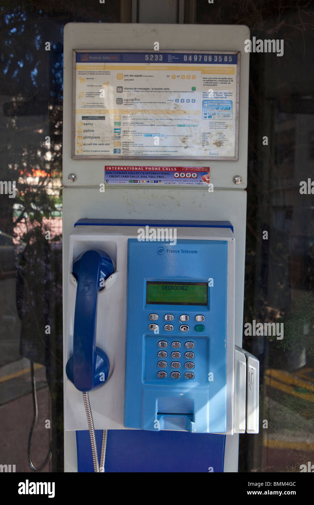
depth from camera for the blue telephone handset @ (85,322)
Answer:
66.5 cm.
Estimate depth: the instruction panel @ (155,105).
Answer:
76.9 cm.
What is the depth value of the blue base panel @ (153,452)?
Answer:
75.5 cm.
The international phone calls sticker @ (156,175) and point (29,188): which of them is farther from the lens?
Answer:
Point (29,188).
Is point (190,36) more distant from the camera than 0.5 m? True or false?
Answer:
True.
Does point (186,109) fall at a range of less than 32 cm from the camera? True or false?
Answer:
False.
